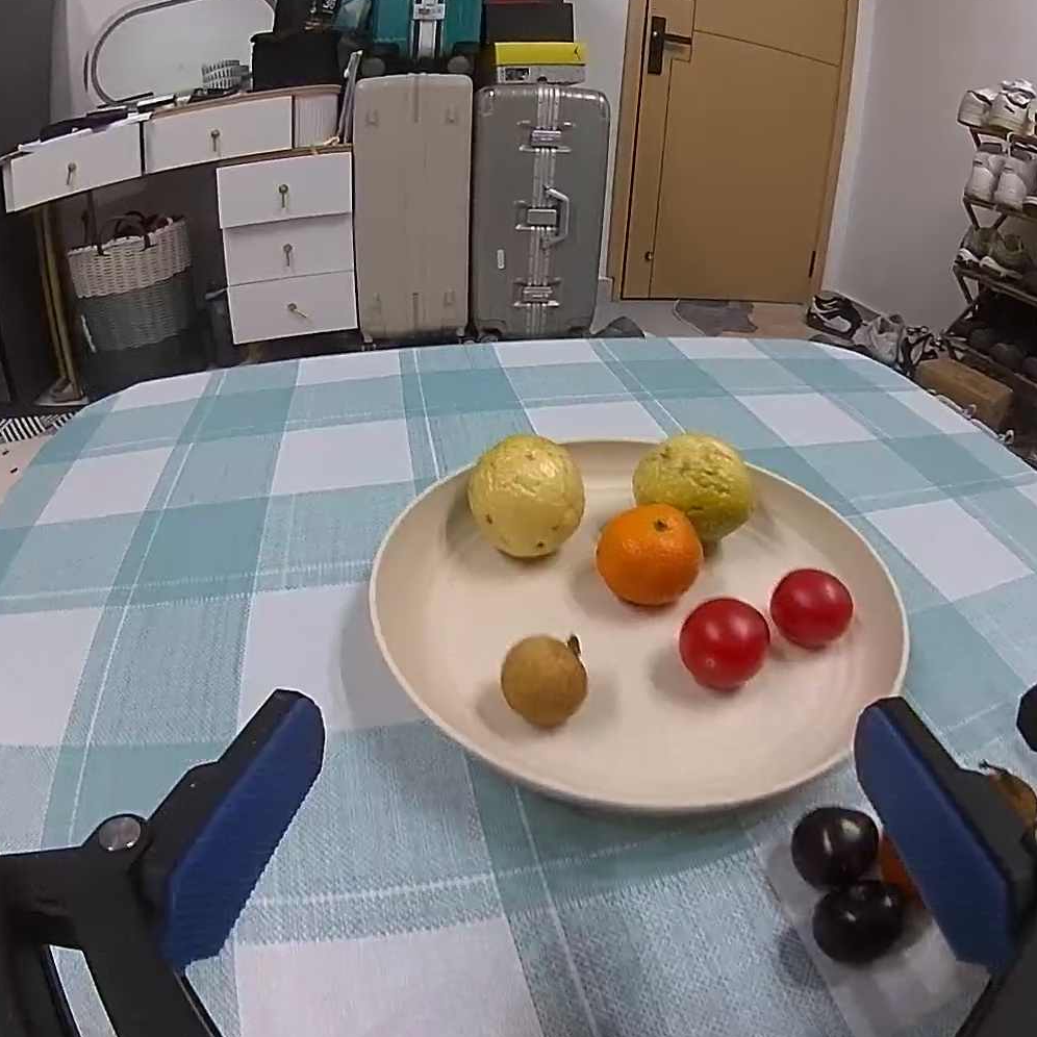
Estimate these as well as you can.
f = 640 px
the red tomato at [724, 632] width ... 0.04m
